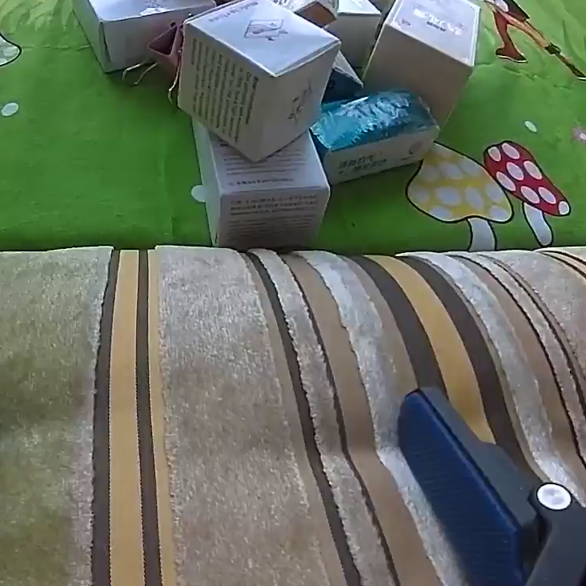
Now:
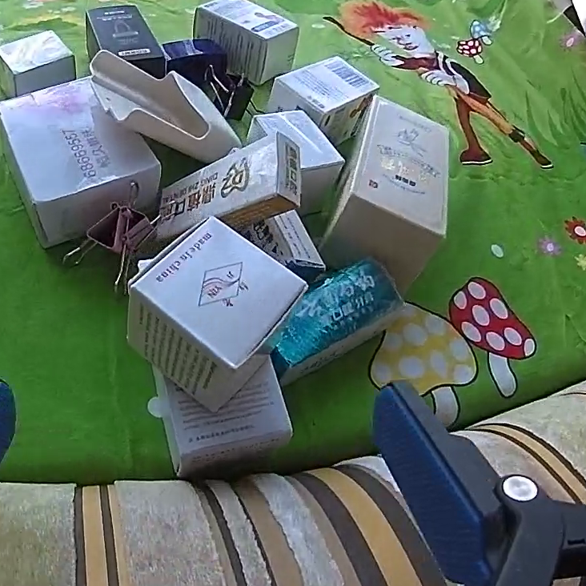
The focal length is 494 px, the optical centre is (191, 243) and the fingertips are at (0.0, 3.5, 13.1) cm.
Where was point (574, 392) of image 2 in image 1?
out of view
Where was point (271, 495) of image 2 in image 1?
[310, 256]
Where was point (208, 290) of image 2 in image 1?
[253, 30]
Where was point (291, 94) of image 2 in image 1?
out of view
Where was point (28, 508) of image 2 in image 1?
[65, 251]
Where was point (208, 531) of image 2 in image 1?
[245, 267]
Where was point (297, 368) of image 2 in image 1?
[335, 157]
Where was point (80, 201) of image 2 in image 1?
[143, 26]
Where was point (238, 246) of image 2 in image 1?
[281, 11]
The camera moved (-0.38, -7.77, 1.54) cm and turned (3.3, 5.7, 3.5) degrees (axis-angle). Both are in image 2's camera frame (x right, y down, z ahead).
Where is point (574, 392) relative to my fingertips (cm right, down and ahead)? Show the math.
Same point in image 1: out of view, so can't triangulate
Depth by eye ≈ 19.4 cm
Right of the camera ≈ 20.2 cm
Down from the camera ≈ 7.9 cm
From the fingertips = (right, down, depth) - fingertips = (20.2, 7.9, 19.4) - (0.0, 3.5, 13.1) = (20.2, 4.4, 6.3) cm
Between the fingers? no
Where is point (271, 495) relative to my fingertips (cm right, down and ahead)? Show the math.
Same point in image 1: (310, 256)
Lens distortion: too large to triangulate
Depth by eye ≈ 15.4 cm
Right of the camera ≈ 2.8 cm
Down from the camera ≈ 8.8 cm
From the fingertips = (right, down, depth) - fingertips = (2.8, 8.8, 15.4) - (0.0, 3.5, 13.1) = (2.8, 5.3, 2.3) cm
Between the fingers? no
